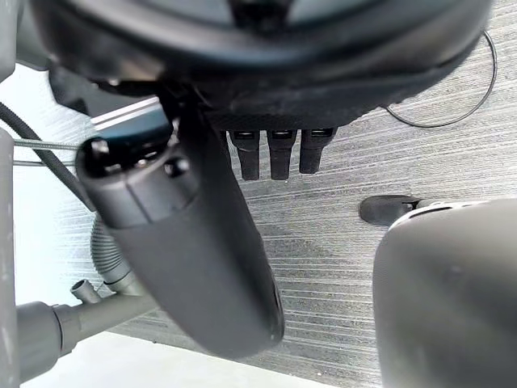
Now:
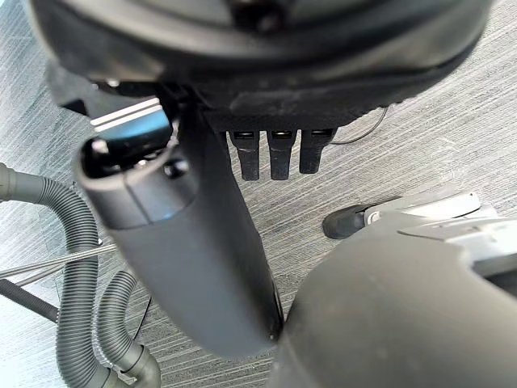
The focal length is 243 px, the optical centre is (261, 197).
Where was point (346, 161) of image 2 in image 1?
[413, 146]
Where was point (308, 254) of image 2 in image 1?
[335, 228]
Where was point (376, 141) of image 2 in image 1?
[455, 134]
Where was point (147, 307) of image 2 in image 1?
hidden
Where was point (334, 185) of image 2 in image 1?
[389, 168]
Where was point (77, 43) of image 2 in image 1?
on the gripper
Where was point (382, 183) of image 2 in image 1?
[443, 181]
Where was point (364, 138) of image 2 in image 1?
[442, 128]
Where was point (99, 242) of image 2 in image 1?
hidden
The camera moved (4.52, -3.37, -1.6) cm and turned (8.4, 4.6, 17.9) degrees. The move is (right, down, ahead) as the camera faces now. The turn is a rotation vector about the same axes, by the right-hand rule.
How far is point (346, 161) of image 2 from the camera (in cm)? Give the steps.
In image 1: (413, 146)
Lens distortion: small
Corrected for the turn = (413, 146) rotated by (-8.4, -4.6, -17.9) degrees = (367, 145)
Parallax in x = 367 - 346 = 21 px
Pixels from centre = 367 - 261 = 106 px
Depth = (focal length * move right - pixels from centre * move ahead) / parallax = (243 * 4.52 - 106 * (-1.6)) / 21 = (1098.36 - (-169.6)) / 21 = 1267.96 / 21 = 60.4 cm
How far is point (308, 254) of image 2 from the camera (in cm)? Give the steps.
In image 1: (335, 228)
Lens distortion: small
Corrected for the turn = (335, 228) rotated by (-8.4, -4.6, -17.9) degrees = (327, 242)
Parallax in x = 327 - 308 = 19 px
Pixels from centre = 327 - 261 = 66 px
Depth = (focal length * move right - pixels from centre * move ahead) / parallax = (243 * 4.52 - 66 * (-1.6)) / 19 = (1098.36 - (-105.6)) / 19 = 1203.96 / 19 = 63.4 cm
